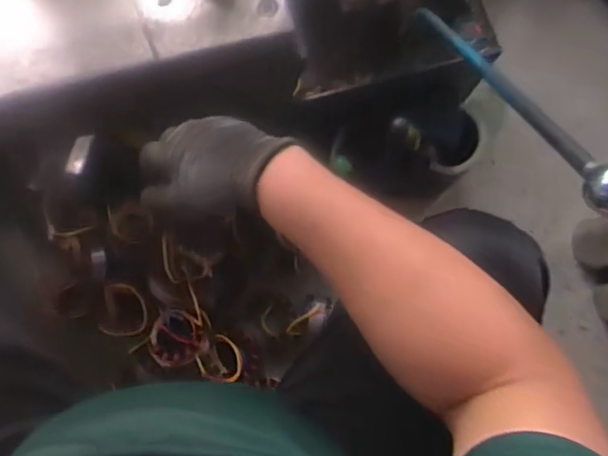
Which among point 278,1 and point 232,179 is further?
point 278,1

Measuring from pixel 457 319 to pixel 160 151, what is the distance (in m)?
0.275

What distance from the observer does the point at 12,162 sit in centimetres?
82.5

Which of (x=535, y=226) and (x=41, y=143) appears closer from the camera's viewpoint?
(x=41, y=143)

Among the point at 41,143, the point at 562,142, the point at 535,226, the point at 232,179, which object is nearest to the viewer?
the point at 562,142

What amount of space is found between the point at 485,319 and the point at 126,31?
426 millimetres

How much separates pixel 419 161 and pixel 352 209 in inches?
18.73

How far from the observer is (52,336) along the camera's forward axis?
826 millimetres

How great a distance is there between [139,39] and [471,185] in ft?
2.053

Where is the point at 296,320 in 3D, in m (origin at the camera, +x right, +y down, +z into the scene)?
(-0.011, 0.138, 0.915)

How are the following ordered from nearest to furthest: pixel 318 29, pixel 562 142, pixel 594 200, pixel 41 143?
1. pixel 594 200
2. pixel 562 142
3. pixel 318 29
4. pixel 41 143

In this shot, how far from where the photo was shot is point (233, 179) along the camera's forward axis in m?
0.476

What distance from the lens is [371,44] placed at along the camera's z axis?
74.3 centimetres

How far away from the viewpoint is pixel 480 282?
46.4 centimetres

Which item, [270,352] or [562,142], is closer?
[562,142]

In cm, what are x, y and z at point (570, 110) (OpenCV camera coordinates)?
(46.3, -20.5, 109.4)

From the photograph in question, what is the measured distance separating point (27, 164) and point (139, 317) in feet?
0.873

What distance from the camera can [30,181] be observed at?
84.8 centimetres

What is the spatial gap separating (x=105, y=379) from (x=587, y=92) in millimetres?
896

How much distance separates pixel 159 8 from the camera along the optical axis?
600mm

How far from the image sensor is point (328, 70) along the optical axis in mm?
770

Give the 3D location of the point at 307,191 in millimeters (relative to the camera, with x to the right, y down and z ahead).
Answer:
(2, -28, 471)

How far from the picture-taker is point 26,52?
58.4 centimetres
